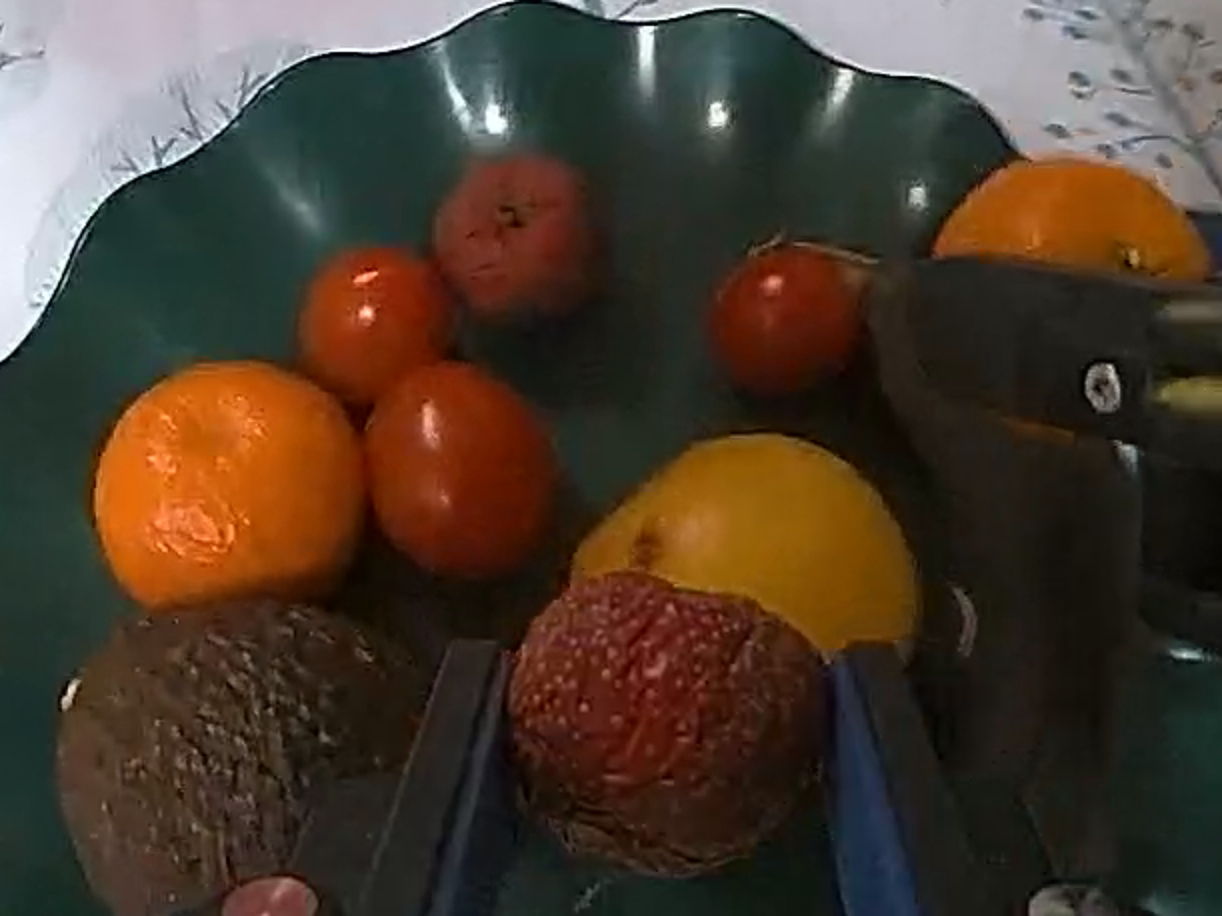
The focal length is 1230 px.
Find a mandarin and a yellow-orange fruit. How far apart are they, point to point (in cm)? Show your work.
Mandarin: at (231, 483), depth ≈ 18.3 cm
Yellow-orange fruit: at (761, 537), depth ≈ 17.0 cm
Gap in the image plane ≈ 8.1 cm
Depth gap = 18.3 - 17.0 = 1.3 cm
Total distance = √(gap in the image plane² + depth gap²) = √(8.1² + 1.3²) = 8.2 cm
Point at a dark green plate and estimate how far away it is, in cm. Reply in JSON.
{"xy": [261, 177], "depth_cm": 22.9}
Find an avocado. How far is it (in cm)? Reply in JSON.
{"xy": [221, 757], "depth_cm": 14.2}
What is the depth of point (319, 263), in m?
0.233
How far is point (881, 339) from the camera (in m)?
0.226
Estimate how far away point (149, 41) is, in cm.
27.2
